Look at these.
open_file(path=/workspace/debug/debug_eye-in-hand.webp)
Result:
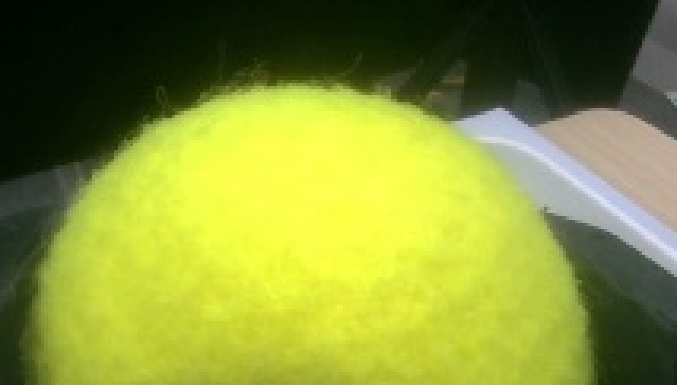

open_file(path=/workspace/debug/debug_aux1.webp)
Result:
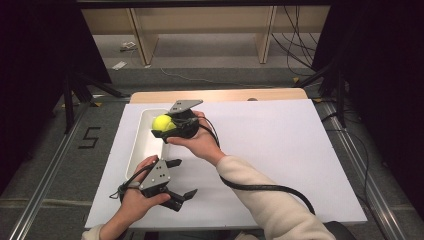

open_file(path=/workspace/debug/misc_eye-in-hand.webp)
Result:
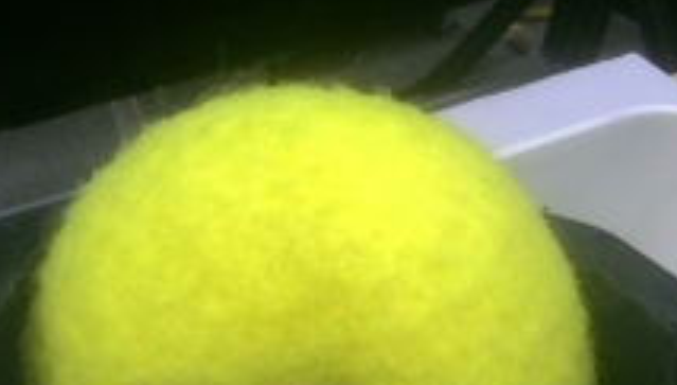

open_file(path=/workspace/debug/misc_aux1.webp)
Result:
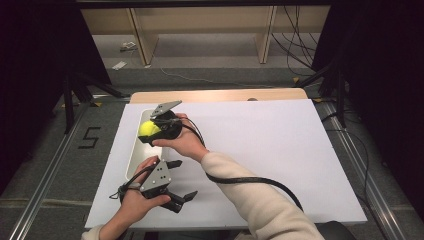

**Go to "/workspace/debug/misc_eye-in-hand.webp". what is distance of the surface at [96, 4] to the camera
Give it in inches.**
About 39.1 in

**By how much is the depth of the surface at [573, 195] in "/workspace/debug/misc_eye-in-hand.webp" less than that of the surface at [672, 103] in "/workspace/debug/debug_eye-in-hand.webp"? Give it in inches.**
65.2 in

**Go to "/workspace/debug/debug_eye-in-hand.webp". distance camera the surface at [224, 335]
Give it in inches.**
About 2.5 in

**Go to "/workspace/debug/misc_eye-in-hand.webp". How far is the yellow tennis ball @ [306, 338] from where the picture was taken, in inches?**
About 2.6 in

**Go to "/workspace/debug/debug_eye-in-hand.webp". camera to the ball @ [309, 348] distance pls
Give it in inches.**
About 2.5 in

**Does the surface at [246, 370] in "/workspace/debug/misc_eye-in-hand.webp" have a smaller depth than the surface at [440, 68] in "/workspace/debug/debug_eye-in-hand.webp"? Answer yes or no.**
Yes

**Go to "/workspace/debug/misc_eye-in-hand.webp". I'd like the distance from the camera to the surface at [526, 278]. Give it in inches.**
About 3.0 in

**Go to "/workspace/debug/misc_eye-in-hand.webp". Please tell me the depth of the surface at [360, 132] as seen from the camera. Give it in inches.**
About 3.0 in

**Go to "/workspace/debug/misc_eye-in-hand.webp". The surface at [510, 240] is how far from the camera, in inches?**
About 3.0 in

